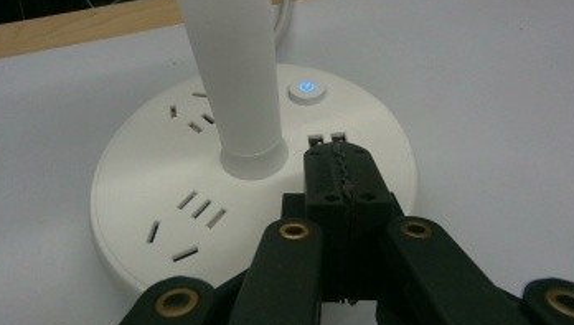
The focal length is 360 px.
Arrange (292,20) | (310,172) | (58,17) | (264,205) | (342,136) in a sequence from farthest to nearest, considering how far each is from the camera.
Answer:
(58,17)
(292,20)
(342,136)
(264,205)
(310,172)

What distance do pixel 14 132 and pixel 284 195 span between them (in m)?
0.169

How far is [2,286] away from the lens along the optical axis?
0.137 meters

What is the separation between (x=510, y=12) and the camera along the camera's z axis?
0.246m

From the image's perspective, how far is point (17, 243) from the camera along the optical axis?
0.148 meters

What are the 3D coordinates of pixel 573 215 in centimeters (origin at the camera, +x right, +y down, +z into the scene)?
(11.7, 2.2, 14.1)

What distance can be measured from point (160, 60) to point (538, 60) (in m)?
0.232

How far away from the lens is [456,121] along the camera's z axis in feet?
0.588

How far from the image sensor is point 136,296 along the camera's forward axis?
10.5 centimetres

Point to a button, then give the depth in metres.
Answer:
(305,88), 0.151 metres

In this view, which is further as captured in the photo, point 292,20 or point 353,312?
point 292,20

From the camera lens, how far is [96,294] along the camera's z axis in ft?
0.434

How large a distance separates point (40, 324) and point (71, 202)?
0.171 feet

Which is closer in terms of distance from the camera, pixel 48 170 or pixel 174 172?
pixel 174 172

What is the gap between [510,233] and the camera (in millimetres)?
137

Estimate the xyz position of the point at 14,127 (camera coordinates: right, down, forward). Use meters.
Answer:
(-0.144, -0.018, 0.194)

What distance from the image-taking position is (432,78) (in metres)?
0.202

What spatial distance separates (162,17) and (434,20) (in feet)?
0.703

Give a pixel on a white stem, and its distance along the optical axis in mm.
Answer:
(231, 55), 90 mm
